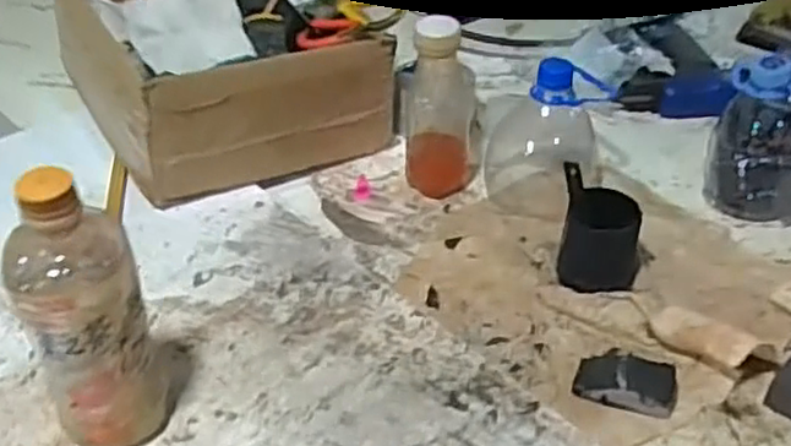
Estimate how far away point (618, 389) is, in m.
0.569
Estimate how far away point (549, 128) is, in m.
0.690
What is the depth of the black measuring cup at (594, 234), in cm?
65.4
